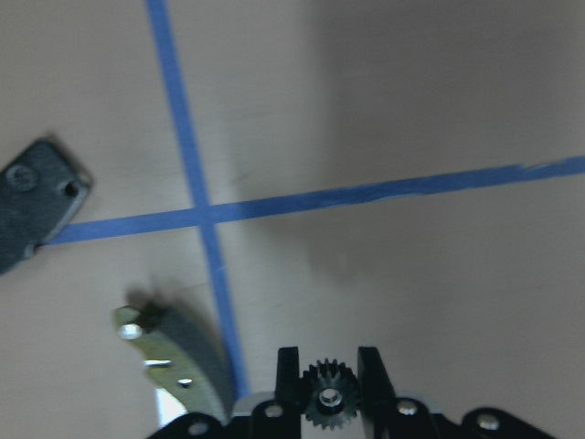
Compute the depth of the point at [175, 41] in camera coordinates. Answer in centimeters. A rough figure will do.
That's 21cm.

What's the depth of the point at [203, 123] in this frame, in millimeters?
I'd say 218mm.

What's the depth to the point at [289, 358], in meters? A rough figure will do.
It's roughly 0.15m from the lens.

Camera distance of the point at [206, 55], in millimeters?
The depth is 211mm.

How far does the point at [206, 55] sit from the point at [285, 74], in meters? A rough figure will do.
My estimate is 0.04m.

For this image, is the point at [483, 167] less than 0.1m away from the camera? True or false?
false

